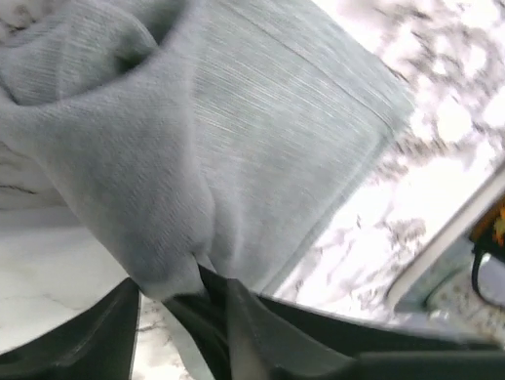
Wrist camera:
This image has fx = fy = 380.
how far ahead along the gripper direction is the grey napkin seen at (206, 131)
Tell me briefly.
5.9 cm forward.

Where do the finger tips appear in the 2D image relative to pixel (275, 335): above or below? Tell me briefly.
In the 2D image, the finger tips are above pixel (275, 335).

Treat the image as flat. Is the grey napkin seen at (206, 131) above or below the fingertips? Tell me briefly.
In the image, the grey napkin seen at (206, 131) is above the fingertips.

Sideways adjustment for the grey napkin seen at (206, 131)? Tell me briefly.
Estimate: 1.0 cm right.

